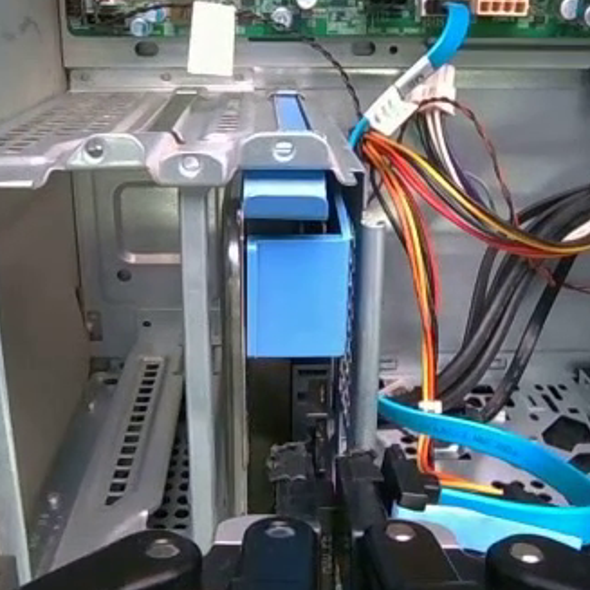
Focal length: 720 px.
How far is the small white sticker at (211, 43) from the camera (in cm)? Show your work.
True size ~ 2.2 cm
Endpoints: (210, 75), (214, 4)
Size in pixels = sqrt((214 - 210)**2 + (75 - 4)**2) = 71 px
Depth = focal length * true size / size in pixels = 720 * 2.2 / 71 = 22.3 cm
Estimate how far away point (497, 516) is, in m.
0.17
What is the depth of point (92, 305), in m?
0.32
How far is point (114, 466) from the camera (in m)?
0.24
